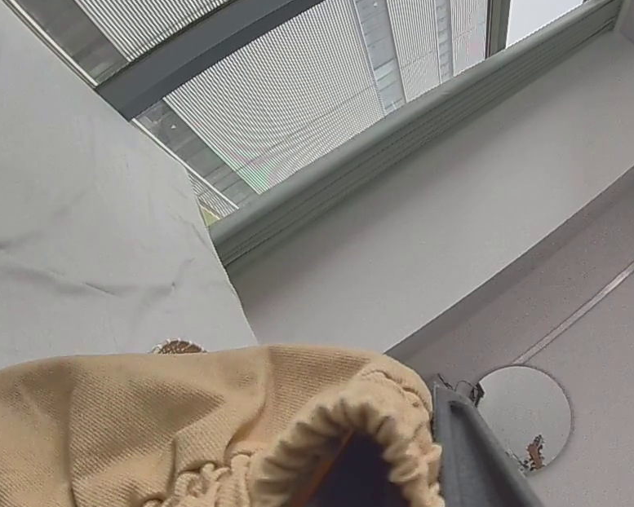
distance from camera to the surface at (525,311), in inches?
Somewhere near 97 in.
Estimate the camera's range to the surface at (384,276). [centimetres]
206 cm or so.
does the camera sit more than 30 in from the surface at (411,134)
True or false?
True.
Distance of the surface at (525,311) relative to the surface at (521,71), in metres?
My estimate is 1.48 m.
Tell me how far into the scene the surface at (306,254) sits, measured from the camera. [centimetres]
Looks like 220 cm.
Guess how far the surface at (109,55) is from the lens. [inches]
Its depth is about 49 in.
